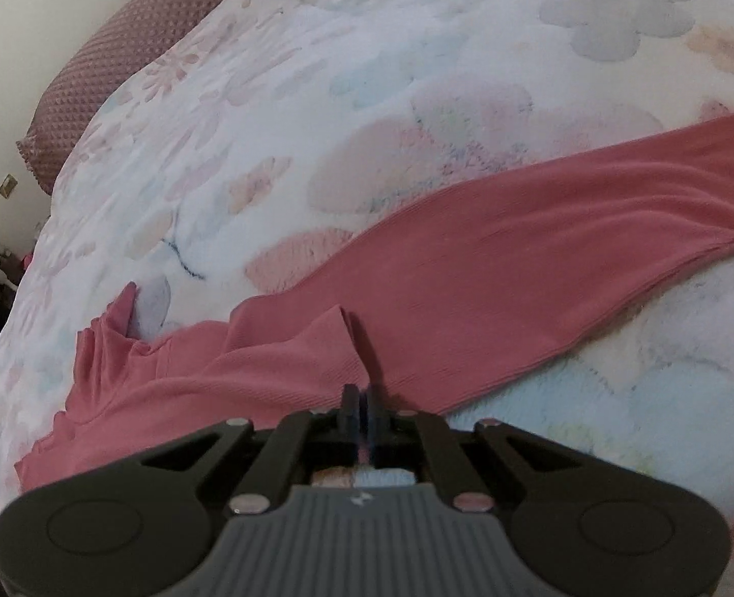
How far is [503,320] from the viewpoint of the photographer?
16.6cm

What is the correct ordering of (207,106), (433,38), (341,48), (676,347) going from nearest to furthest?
(676,347), (433,38), (341,48), (207,106)

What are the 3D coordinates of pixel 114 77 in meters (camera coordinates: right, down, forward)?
(-1.154, -1.018, 1.234)

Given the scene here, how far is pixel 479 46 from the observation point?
0.285m

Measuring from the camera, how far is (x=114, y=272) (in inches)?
16.15

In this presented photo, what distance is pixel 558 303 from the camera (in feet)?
0.519

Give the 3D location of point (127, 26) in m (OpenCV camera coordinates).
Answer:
(-1.098, -1.261, 1.144)

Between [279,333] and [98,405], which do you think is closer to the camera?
[279,333]

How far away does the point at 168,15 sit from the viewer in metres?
1.152

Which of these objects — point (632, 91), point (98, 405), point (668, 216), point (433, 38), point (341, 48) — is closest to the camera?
point (668, 216)

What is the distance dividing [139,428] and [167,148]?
1.842 feet

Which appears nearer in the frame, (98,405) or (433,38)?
(98,405)

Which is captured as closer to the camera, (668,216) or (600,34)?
(668,216)

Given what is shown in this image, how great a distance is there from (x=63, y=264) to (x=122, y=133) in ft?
2.408

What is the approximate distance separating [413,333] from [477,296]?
3.6 cm

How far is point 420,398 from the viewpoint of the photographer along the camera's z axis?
0.534 ft

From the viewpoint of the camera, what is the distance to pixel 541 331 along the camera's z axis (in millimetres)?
155

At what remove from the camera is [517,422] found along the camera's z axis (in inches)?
5.49

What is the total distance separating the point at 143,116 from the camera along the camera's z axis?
1049 mm

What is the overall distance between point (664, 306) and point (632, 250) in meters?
0.033

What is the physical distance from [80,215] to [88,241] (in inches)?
14.43

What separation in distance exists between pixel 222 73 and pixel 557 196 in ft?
2.911

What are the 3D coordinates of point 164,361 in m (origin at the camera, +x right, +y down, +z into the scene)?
(-0.155, 0.048, 0.259)
